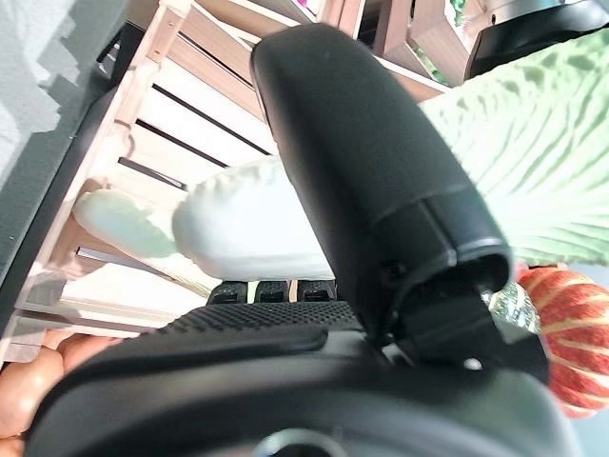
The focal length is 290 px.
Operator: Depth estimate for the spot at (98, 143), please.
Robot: Roughly 34.2 cm.
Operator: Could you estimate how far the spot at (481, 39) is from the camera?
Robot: Roughly 17.7 cm.
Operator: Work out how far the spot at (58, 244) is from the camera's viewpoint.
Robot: Roughly 33.7 cm.
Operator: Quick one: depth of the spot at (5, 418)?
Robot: Roughly 26.2 cm.
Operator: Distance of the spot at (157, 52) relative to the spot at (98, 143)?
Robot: Roughly 18.5 cm.
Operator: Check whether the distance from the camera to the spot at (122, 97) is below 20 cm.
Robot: No.
